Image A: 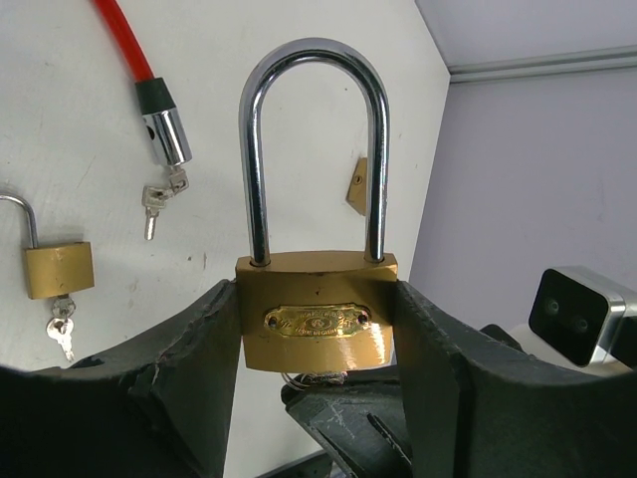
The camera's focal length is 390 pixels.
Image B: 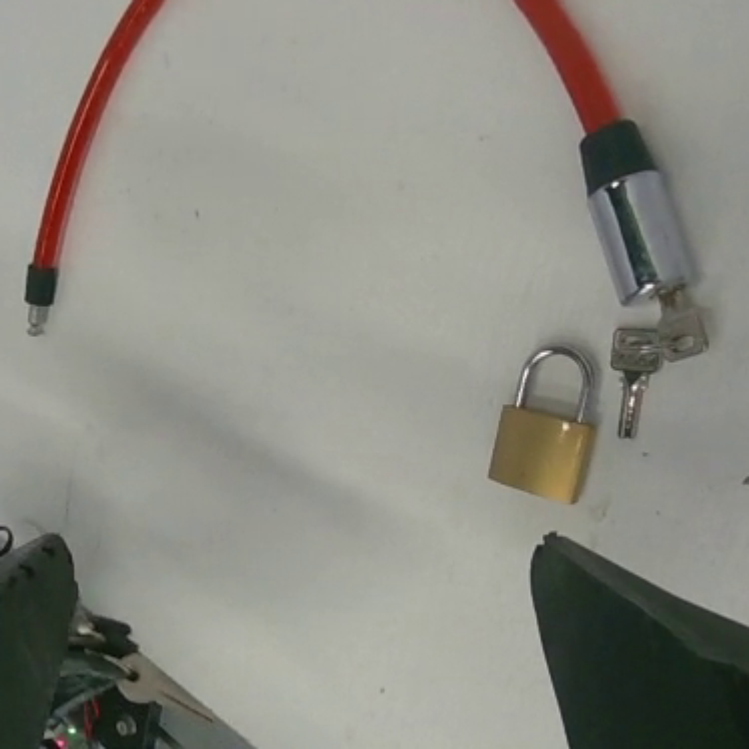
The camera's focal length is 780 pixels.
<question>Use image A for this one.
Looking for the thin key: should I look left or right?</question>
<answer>left</answer>
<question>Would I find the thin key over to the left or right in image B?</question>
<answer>right</answer>
